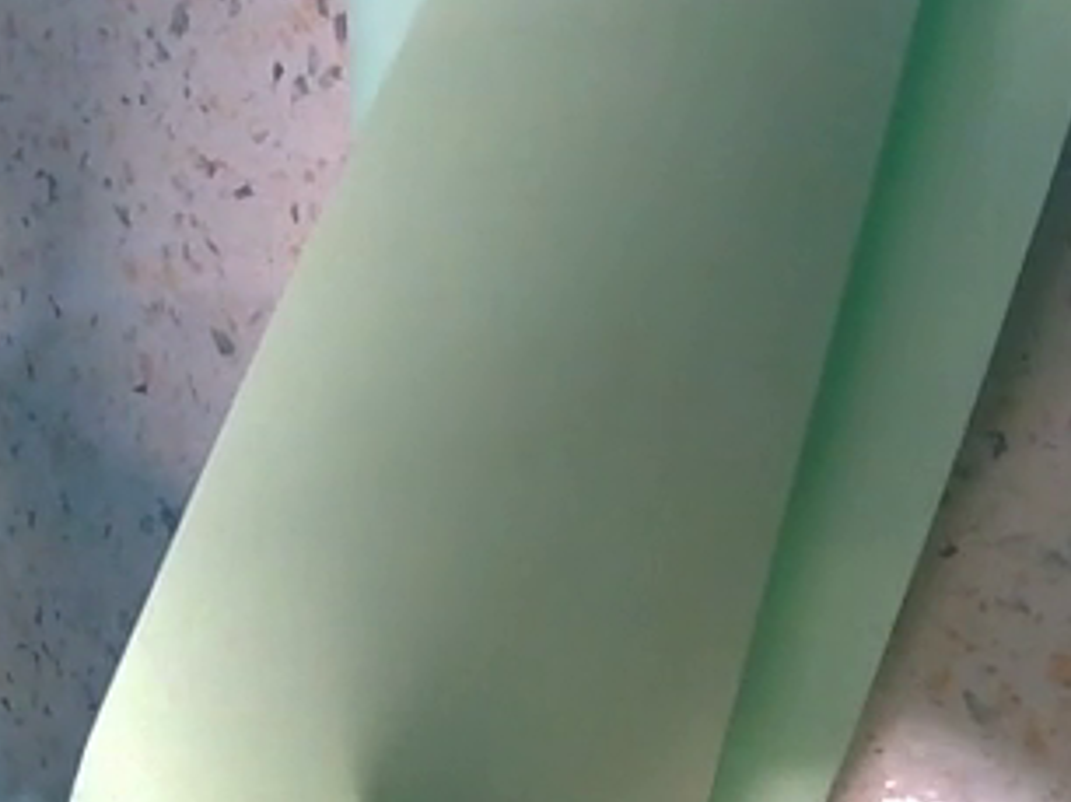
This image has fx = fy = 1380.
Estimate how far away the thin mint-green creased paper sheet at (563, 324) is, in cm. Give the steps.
Actual size ~ 4.6 cm
Edge pixels: (311, 238), (951, 456)
Size in pixels = sqrt((951 - 311)**2 + (456 - 238)**2) = 676 px
Distance from the camera = focal length * actual size / size in pixels = 1380 * 4.6 / 676 = 9.4 cm
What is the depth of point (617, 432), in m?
0.090
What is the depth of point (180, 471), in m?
0.161
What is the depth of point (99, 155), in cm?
16.3
